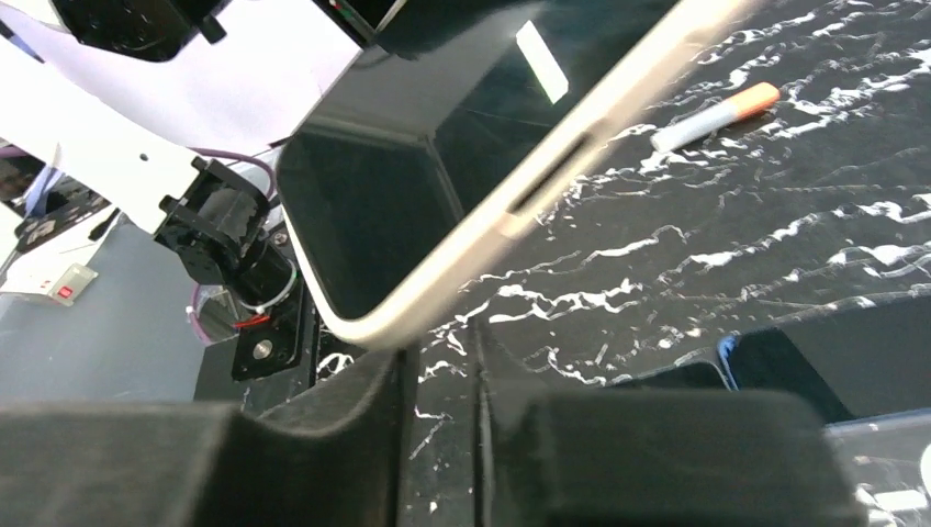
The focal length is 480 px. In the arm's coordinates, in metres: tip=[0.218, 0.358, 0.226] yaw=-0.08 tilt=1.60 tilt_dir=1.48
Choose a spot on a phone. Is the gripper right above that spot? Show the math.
Phone: pixel (440, 147)
Going straight down, the gripper lands at: (441, 324)
Error right in the image ≈ 0.023 m
Error up in the image ≈ -0.002 m
Image right, in the arm's axes = (cos(yaw), sin(yaw)) = (cos(-0.08), sin(-0.08)) = (0.997, -0.080)
Image up, in the arm's axes = (-sin(yaw), cos(yaw)) = (0.080, 0.997)
Move = error right × image right + error up × image up = 0.023 × (0.997, -0.080) + (-0.002) × (0.080, 0.997) = (0.023, -0.004) m
New position = tip + move = (0.218, 0.358) + (0.023, -0.004) = (0.241, 0.354) m
Length of the move = √(0.023² + (-0.004)²) = 0.023 m
Lined up (within 0.02 m)? 0.023 ≥ 0.02, so no
